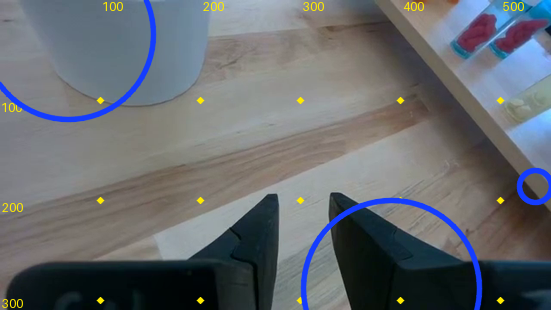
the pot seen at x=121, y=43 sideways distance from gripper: left 0.082 m
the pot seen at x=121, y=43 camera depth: 0.125 m
